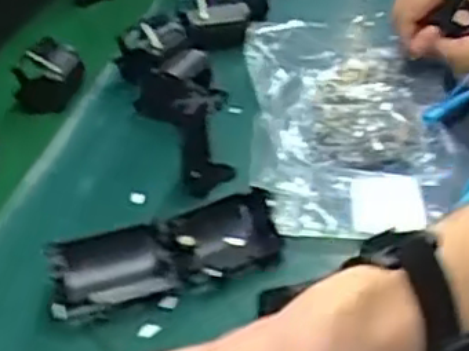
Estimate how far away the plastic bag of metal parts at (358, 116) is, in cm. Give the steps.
Endpoints: (250, 160), (468, 160)
True span ≈ 18.6 cm
Span in the image = 468 - 250 = 218 px
Focal length ≈ 850 px
Depth = focal length · true span / span in the image = 850 · 18.6 / 218 = 72.5 cm
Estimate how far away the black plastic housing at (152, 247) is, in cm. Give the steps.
Endpoints: (52, 287), (275, 223)
True span ≈ 14.7 cm
Span in the image = √((275 - 52)² + (287 - 223)²) = 232 px
Depth = focal length · true span / span in the image = 850 · 14.7 / 232 = 53.9 cm
